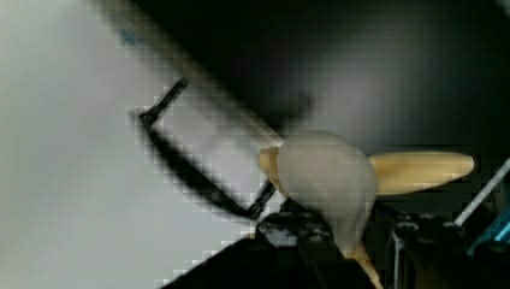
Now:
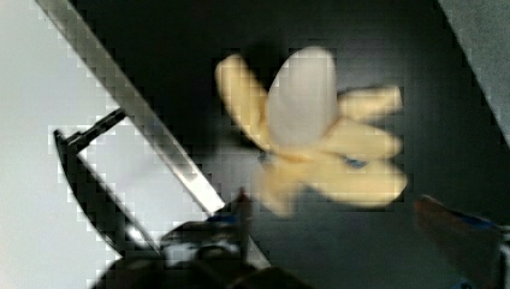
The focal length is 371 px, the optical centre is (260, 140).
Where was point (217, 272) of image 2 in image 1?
on the gripper
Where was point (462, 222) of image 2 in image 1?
on the gripper
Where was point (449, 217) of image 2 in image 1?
on the gripper
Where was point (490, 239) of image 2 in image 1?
on the gripper
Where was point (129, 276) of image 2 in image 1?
on the gripper
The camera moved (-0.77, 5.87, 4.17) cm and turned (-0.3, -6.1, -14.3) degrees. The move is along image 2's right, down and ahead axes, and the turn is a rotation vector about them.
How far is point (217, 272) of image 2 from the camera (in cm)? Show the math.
Same point in image 1: it moves with the camera, so can't triangulate
Depth by eye ≈ 9.7 cm
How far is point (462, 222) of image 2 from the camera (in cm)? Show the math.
Same point in image 1: it moves with the camera, so can't triangulate
Depth by eye ≈ 13.4 cm
